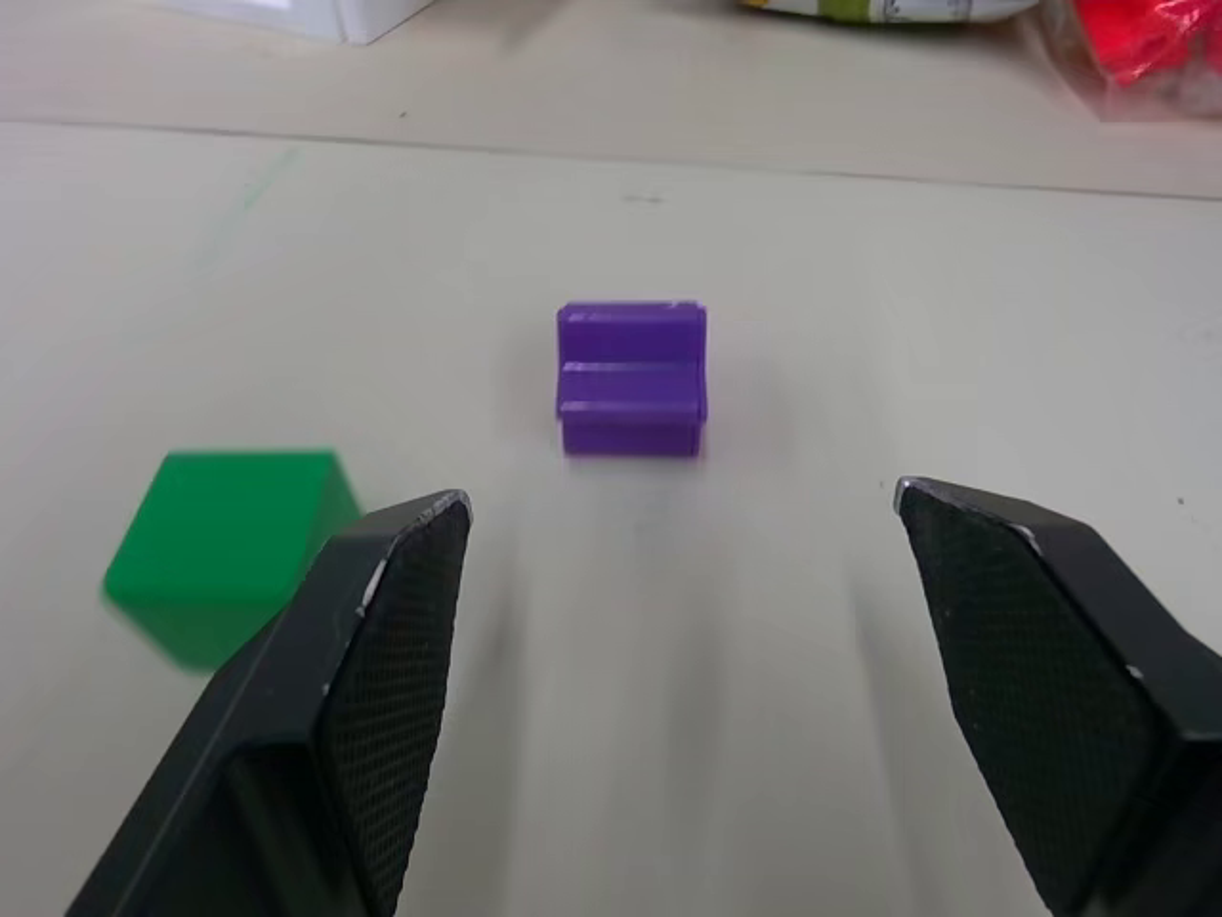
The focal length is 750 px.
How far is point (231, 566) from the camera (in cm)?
10.5
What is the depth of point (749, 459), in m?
0.153
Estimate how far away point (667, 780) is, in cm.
11.0
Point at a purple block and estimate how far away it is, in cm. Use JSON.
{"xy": [632, 377], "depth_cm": 15.1}
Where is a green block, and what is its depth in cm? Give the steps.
Pixel: (230, 543)
Edges: (143, 629), (293, 450)
Apparent span = √((293 − 143)² + (629 − 450)²) = 234 px
Actual span ≈ 3.3 cm
Distance from the camera = focal length × actual span ÷ apparent span = 750 × 3.3 ÷ 234 = 10.6 cm
